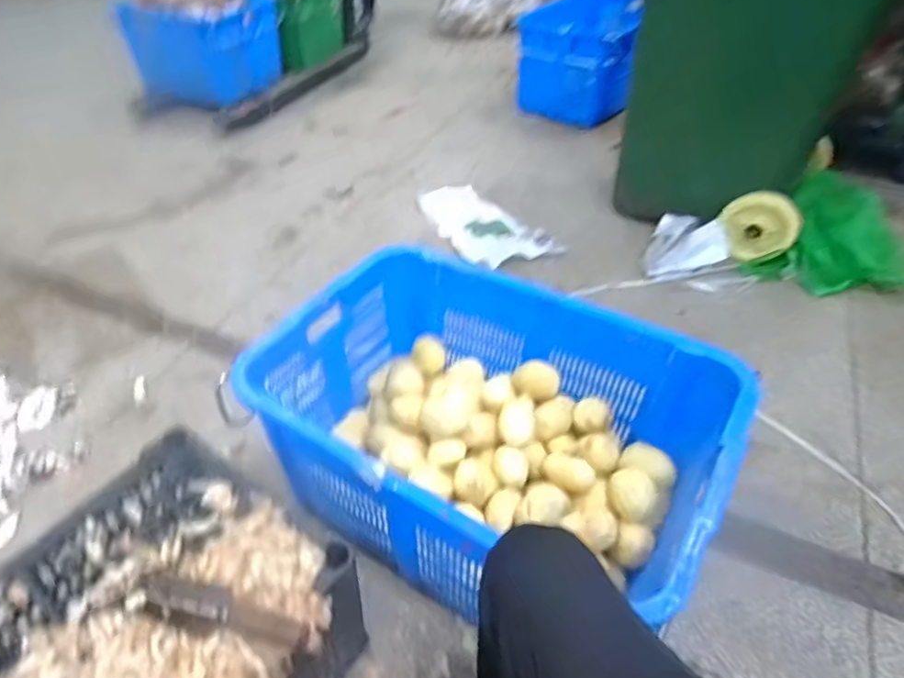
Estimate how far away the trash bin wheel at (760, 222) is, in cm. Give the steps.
Opposite edges: (726, 238), (800, 213)
Real span ≈ 21.1 cm
Apparent span = √((800 − 726)² + (238 − 213)²) = 78 px
Focal length ≈ 550 px
Distance from the camera = focal length × real span ÷ apparent span = 550 × 21.1 ÷ 78 = 148.8 cm
